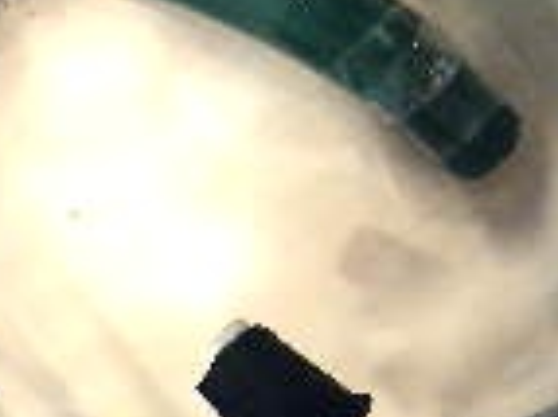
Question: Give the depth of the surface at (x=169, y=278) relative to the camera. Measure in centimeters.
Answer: Approximately 15.4cm.

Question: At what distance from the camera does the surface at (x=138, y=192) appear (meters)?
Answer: Approximately 0.143m.

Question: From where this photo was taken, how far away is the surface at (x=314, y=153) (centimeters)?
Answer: Approximately 12.9cm.

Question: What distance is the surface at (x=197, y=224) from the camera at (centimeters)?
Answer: Approximately 14.3cm.

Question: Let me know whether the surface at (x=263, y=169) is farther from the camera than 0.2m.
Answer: No.

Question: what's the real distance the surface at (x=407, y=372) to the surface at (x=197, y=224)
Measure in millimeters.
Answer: Approximately 139mm.

